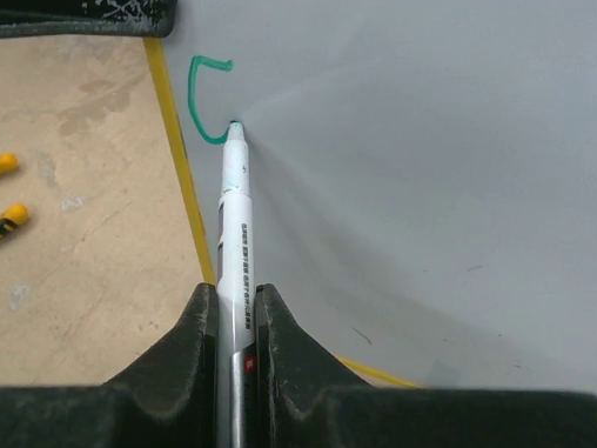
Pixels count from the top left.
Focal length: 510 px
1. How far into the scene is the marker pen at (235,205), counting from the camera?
Its depth is about 14.6 centimetres.
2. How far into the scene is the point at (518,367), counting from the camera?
Its depth is about 20.9 centimetres.
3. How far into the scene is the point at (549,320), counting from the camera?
Its depth is about 18.3 centimetres.
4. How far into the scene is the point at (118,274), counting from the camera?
Its depth is about 31.0 centimetres.
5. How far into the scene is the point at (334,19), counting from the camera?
Its depth is about 13.0 centimetres.
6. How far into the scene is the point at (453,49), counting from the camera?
Its depth is about 12.6 centimetres.
